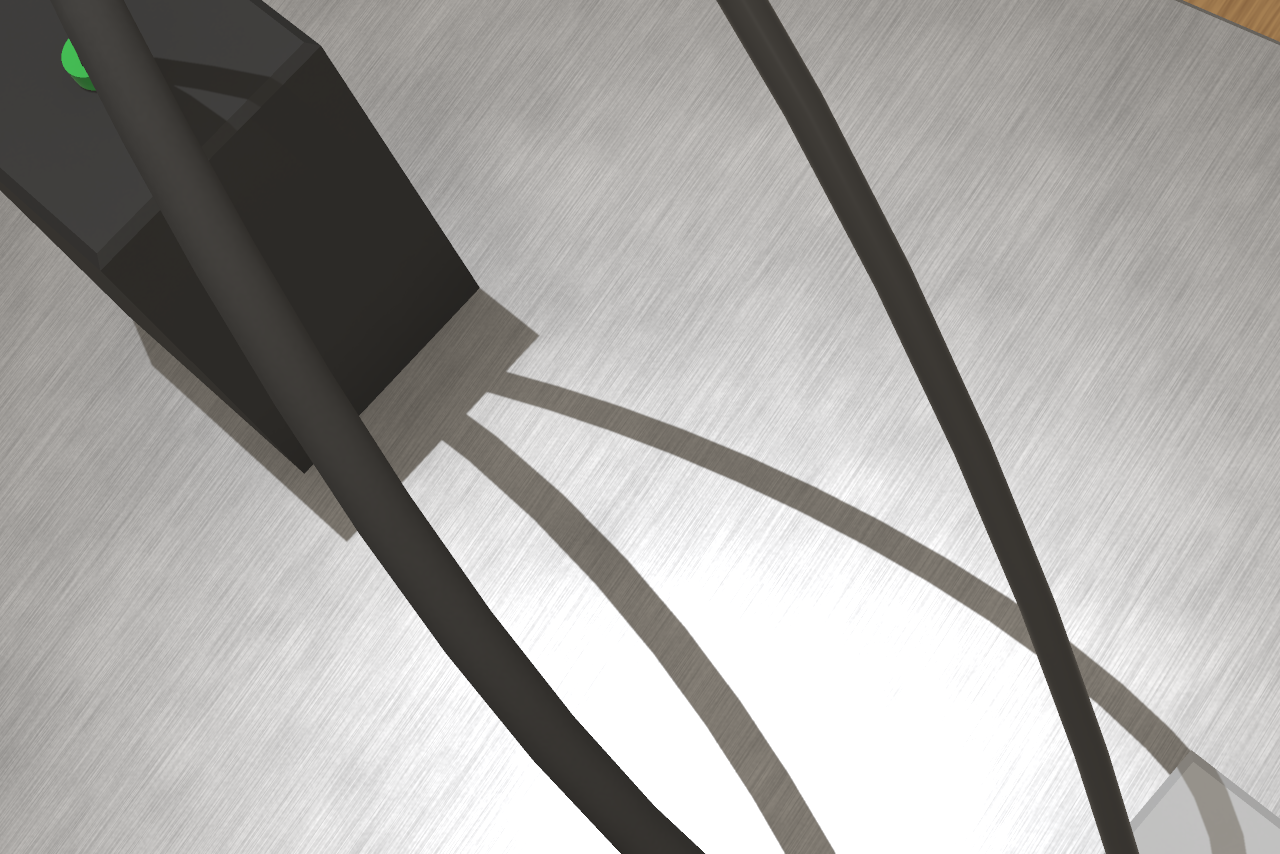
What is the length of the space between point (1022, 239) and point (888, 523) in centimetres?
7.6

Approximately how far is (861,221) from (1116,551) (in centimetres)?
22.3

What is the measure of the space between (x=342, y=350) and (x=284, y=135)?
0.07 meters

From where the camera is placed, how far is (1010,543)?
303mm

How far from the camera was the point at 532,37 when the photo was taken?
556mm

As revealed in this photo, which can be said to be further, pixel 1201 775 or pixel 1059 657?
pixel 1201 775

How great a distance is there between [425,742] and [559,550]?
5.3cm

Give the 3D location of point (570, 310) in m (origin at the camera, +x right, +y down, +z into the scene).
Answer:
(-0.017, -0.028, 0.523)

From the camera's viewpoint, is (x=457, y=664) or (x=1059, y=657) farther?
(x=1059, y=657)

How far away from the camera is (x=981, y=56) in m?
0.53

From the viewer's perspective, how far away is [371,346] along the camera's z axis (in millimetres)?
509

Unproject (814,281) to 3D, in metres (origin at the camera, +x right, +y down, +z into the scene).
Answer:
(0.041, -0.035, 0.512)

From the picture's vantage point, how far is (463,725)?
48.9cm

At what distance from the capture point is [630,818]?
28.1 cm

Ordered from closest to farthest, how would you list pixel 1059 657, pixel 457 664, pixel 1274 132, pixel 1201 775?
pixel 457 664, pixel 1059 657, pixel 1201 775, pixel 1274 132

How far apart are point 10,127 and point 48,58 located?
0.055 ft

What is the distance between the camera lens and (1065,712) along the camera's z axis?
1.079ft

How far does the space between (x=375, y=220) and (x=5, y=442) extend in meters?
0.13

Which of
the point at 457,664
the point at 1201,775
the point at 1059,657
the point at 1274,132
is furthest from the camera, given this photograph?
the point at 1274,132

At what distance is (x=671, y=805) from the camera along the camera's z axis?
0.47 meters

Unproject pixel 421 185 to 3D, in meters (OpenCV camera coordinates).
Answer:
(-0.055, -0.061, 0.547)

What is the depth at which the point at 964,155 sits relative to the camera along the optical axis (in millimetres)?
516

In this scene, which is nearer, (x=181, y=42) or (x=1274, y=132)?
(x=181, y=42)
